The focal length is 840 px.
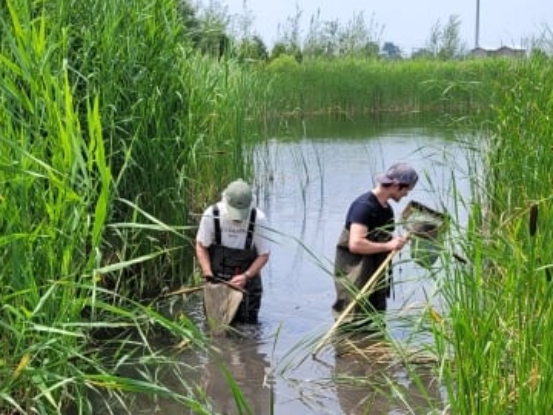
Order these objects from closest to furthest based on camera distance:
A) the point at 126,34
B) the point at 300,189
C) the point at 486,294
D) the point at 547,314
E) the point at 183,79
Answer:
the point at 547,314 → the point at 486,294 → the point at 126,34 → the point at 183,79 → the point at 300,189

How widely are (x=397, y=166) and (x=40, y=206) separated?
115 inches

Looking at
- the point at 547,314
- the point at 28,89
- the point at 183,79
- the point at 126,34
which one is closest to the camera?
the point at 547,314

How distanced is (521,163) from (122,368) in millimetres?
2860

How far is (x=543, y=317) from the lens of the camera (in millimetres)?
2561

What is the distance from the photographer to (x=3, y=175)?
3.12 metres

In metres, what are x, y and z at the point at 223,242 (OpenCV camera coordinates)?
(-0.36, 0.24, 5.86)

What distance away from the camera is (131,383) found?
2476mm

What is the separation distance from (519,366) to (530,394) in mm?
141

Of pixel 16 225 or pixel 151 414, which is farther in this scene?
pixel 151 414

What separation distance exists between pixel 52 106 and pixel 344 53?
70.5ft

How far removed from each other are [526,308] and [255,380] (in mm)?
2602

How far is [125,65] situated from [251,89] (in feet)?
17.7

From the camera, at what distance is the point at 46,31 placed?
5.27m

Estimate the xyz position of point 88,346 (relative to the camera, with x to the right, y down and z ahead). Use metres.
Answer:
(-1.23, 0.91, 5.58)

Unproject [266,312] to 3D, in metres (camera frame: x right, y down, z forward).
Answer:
(-0.07, 0.82, 6.57)

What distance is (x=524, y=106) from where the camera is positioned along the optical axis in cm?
681

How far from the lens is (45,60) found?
3.44 metres

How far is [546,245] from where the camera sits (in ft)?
9.97

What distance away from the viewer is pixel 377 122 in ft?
70.9

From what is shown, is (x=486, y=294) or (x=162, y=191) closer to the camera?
(x=486, y=294)

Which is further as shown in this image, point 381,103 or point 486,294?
point 381,103

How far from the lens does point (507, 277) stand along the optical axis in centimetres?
313
